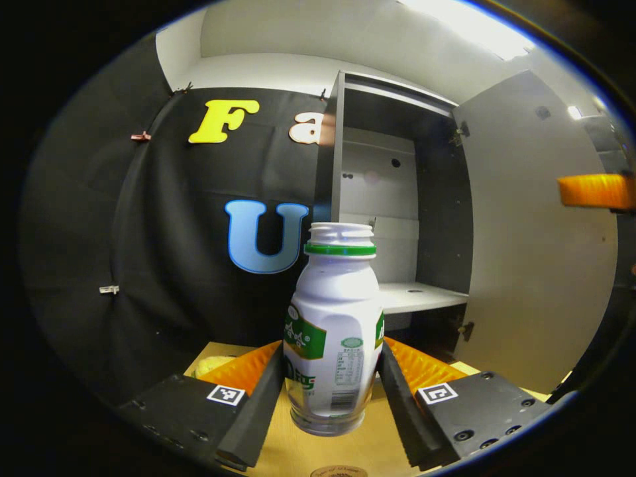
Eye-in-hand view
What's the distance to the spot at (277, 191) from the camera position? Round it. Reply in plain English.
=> 81 cm, roughly.
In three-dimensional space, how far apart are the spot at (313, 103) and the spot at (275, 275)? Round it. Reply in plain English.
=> Around 99 cm.
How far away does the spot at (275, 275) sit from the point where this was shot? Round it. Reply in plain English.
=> 78 cm, roughly.
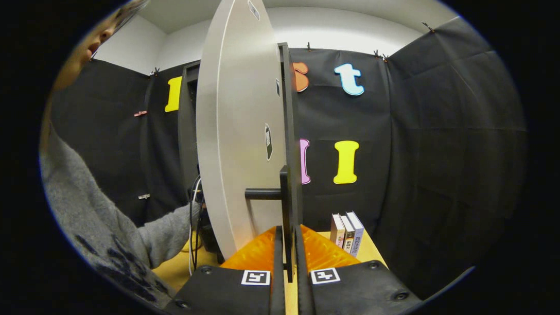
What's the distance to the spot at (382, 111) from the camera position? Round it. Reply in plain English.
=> 84 cm, roughly.
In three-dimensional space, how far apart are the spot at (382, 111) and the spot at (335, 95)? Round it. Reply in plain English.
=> Around 32 cm.
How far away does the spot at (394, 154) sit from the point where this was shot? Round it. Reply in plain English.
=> 85 cm, roughly.
